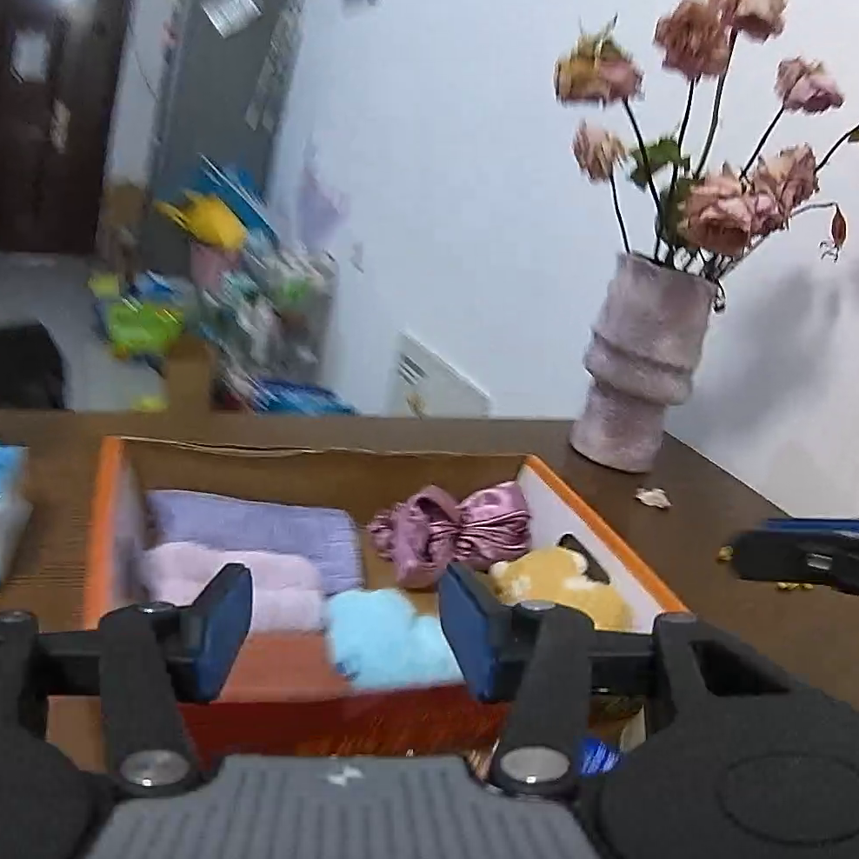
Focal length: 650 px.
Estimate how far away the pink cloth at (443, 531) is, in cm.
47.6
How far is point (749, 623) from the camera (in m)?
0.45
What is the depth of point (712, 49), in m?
0.41
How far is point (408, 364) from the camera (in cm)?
162.4
